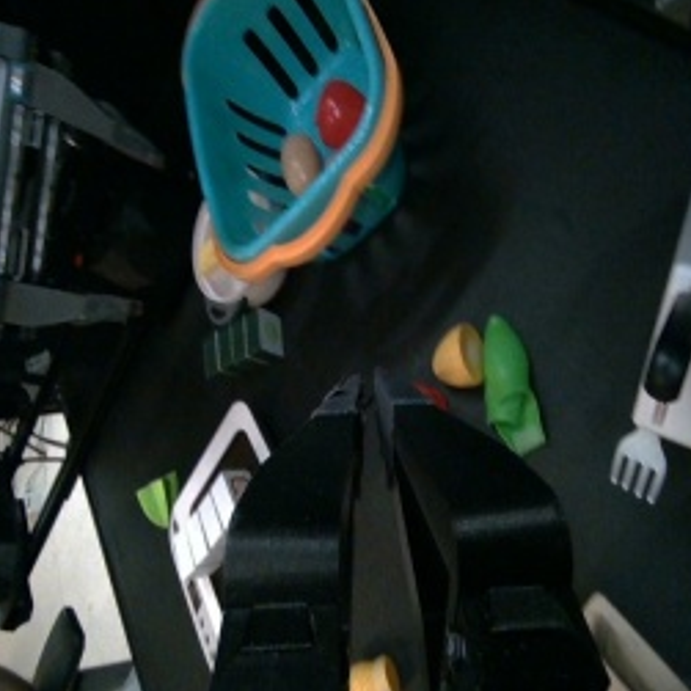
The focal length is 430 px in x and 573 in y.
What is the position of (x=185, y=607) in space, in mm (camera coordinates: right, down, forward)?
(-203, 250, 546)

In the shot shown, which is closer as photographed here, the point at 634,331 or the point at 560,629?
the point at 560,629

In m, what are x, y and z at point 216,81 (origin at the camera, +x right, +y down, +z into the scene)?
(-0.147, -0.225, 0.489)

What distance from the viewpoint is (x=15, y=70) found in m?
0.288

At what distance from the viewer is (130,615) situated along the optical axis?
0.613 metres

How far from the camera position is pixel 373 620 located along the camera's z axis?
398 mm

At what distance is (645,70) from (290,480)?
0.400 meters

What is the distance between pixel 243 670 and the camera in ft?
0.214

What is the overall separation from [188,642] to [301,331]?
1.064 feet

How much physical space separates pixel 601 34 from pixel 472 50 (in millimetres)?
117

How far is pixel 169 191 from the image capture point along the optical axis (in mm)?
639

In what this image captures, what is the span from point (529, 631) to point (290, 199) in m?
0.465

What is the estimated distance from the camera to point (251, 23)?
488 mm

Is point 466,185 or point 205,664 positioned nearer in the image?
point 466,185

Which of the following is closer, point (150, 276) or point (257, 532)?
point (257, 532)

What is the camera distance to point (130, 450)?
2.239 ft

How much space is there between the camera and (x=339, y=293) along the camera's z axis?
0.482 meters

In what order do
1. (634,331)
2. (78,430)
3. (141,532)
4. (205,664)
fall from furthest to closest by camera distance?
1. (78,430)
2. (141,532)
3. (205,664)
4. (634,331)

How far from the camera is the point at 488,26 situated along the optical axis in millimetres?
428

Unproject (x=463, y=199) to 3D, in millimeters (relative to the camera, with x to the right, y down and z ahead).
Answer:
(113, -105, 413)

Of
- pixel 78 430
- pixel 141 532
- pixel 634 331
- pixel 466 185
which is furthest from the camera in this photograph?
pixel 78 430

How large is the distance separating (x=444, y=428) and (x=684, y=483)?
27.8 cm
